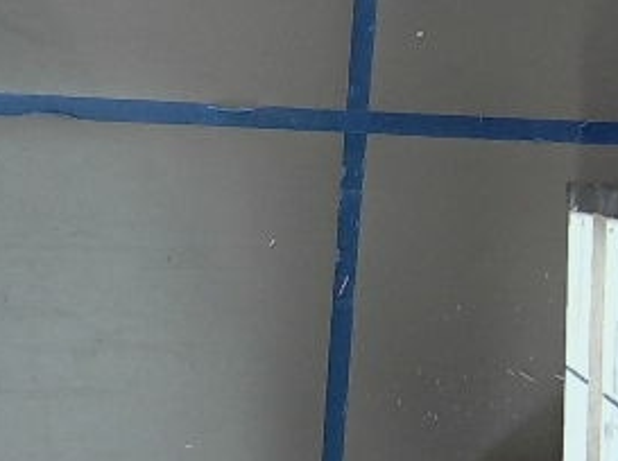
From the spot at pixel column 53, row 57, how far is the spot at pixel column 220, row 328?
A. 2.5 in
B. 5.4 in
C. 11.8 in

B

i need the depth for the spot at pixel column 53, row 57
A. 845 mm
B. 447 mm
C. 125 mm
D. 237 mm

B

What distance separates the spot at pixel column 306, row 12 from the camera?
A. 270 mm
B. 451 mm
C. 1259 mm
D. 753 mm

B

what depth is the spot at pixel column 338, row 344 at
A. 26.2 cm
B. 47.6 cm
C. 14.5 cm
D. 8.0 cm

B

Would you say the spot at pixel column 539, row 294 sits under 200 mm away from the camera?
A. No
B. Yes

A

